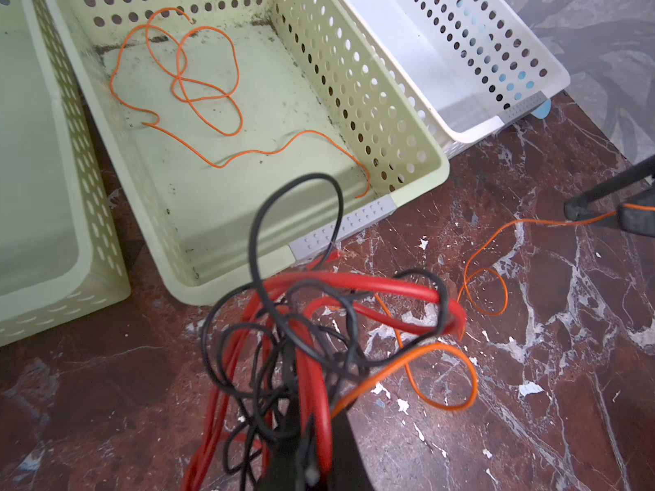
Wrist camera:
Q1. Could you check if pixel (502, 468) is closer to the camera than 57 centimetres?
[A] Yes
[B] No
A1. [A]

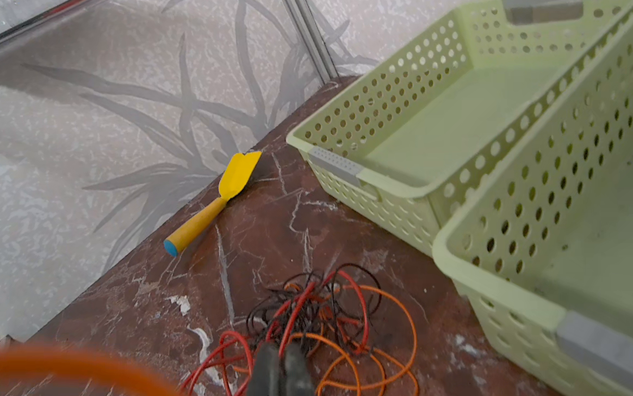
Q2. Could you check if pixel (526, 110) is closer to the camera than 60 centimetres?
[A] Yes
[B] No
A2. [A]

